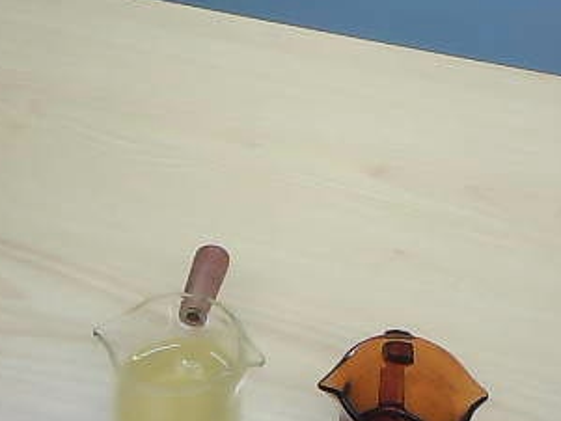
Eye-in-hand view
Estimate the camera's range to the spot at (105,90). I'd say 650 mm.
How much distance separates the camera from the spot at (30,179)? Its depth is about 558 mm.
If I'm looking through this camera, how far away is the spot at (103,287)? Maybe 487 mm.
i need the depth for the spot at (10,135) Its depth is about 596 mm.
Quick one: the spot at (513,77) or the spot at (194,198), which is farther out from the camera? The spot at (513,77) lies farther out.
Distance, the spot at (10,135) to the spot at (547,13)? About 464 mm, straight-line.
how far away is the spot at (547,13) from the camera in this shot The depth is 739 mm.
